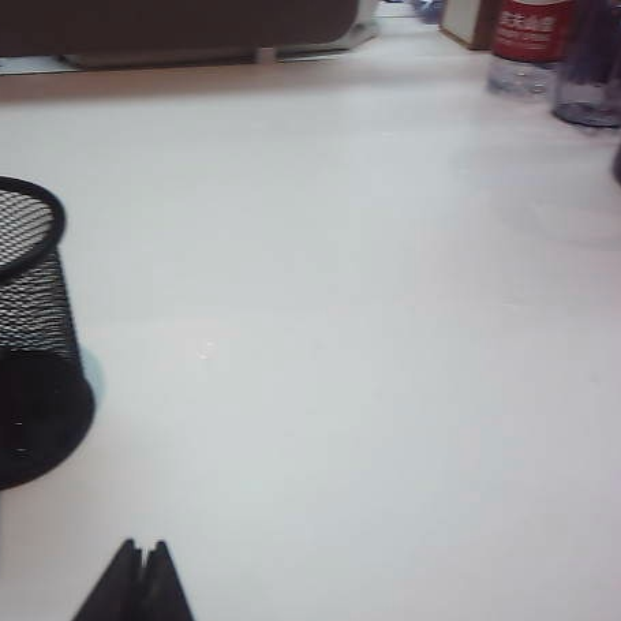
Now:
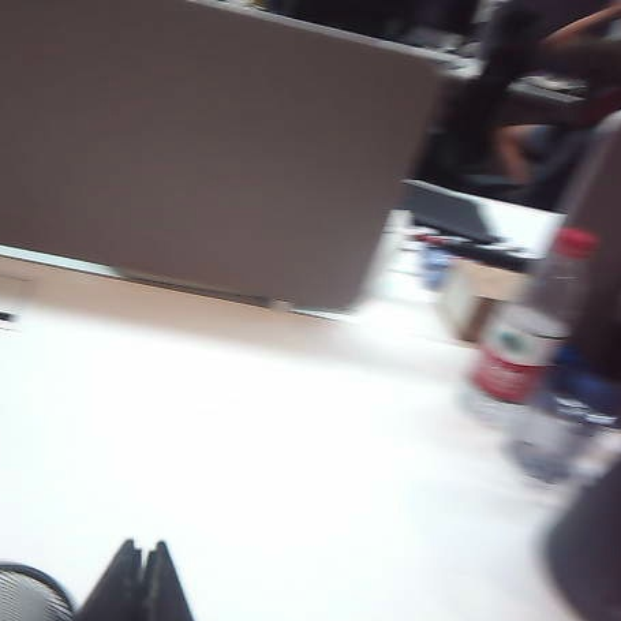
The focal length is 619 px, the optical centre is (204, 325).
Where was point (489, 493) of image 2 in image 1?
[546, 146]
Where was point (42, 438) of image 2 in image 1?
hidden
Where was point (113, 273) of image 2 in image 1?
[70, 68]
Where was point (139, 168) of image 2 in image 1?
out of view
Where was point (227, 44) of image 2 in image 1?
out of view
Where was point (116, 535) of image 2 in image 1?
[126, 244]
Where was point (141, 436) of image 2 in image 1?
[134, 172]
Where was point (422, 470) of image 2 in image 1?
[464, 142]
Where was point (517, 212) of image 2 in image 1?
out of view
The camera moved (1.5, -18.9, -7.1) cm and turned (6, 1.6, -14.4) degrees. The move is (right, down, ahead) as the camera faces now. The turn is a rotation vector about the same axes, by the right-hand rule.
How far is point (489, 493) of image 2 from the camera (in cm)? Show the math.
Same point in image 1: (546, 146)
Lens distortion: small
Corrected for the turn = (546, 146) rotated by (-6, -1.6, 14.4) degrees = (543, 301)
Parallax in y = 301 - 493 = -192 px
Pixels from centre = 301 - 325 = -24 px
Depth = (focal length · move down - pixels from centre · move ahead) / parallax = (619 · (-18.9) - (-24) · (-7.1)) / (-192) = (-11699.1 - 170.4) / (-192) = -11869.5 / (-192) = 61.8 cm
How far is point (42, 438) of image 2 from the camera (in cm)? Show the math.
Same point in image 1: hidden, so can't triangulate
Estimated depth ≈ 55.9 cm
